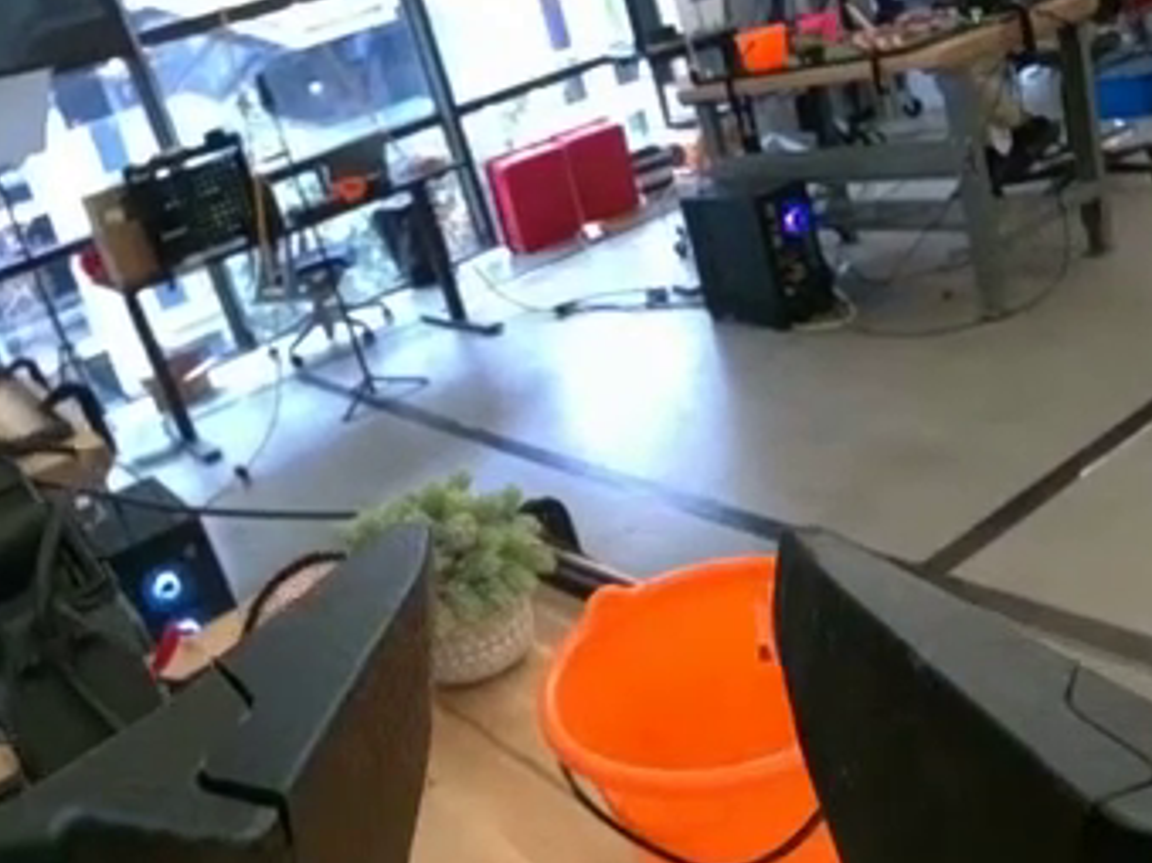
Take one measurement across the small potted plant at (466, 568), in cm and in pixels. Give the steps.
Real size ≈ 13.8 cm
Endpoints: (417, 489), (521, 656)
Apparent size = √((521 - 417)² + (656 - 489)²) = 197 px
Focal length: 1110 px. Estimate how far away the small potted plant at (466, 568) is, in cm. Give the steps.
Depth = focal length × real size / apparent size = 1110 × 13.8 / 197 = 77.8 cm
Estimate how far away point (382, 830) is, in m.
0.079
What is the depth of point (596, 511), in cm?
301.5
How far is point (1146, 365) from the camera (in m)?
2.850
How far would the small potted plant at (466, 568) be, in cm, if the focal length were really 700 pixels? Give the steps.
Depth = focal length × real size / apparent size = 700 × 13.8 / 197 = 49.0 cm
